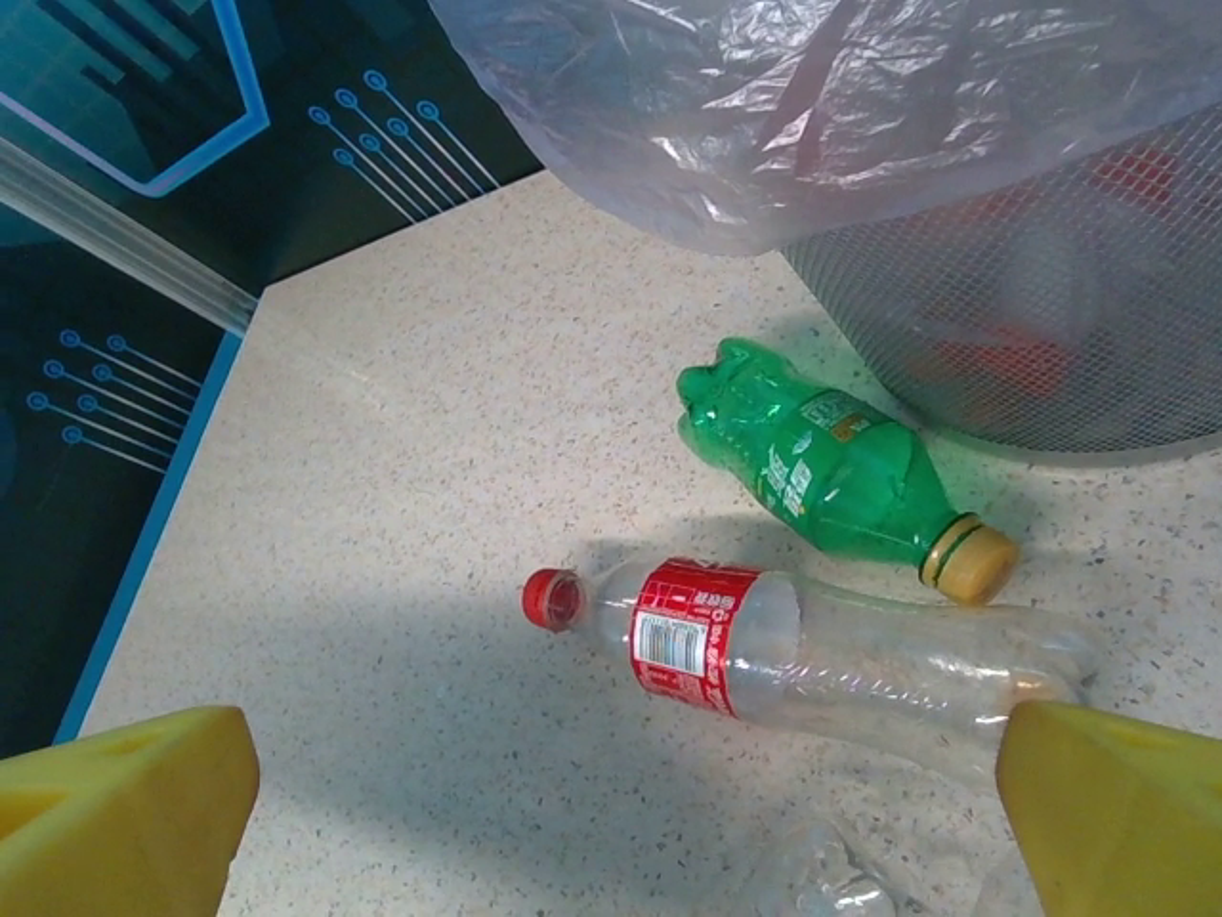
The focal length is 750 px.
Question: If the camera pans steadily, which direction, left or right, makes the red-capped bottle at (802, 660) drop out of view soonest?
[a] left
[b] right
Answer: [a]

Question: Would turning the camera right swing it toward or away from the red-capped bottle at (802, 660)?
[a] away from
[b] toward
Answer: [b]

